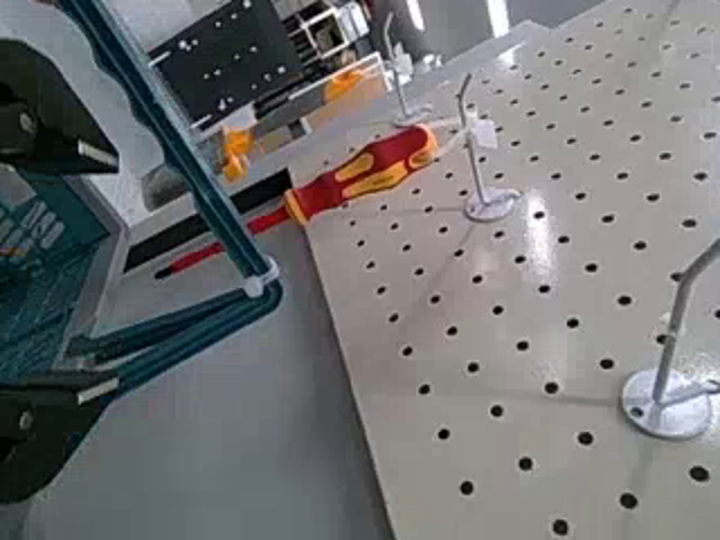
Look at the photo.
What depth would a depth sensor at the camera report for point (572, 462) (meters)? Approximately 0.219 m.
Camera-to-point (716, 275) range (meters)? About 0.256 m.
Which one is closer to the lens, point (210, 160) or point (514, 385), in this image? Point (514, 385) is closest.
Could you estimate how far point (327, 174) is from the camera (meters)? Estimated at 0.304 m.
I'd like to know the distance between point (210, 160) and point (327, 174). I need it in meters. 0.187 m
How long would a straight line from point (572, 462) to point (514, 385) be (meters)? They're about 0.046 m apart.
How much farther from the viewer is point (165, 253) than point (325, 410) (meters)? It's 0.220 m deeper.
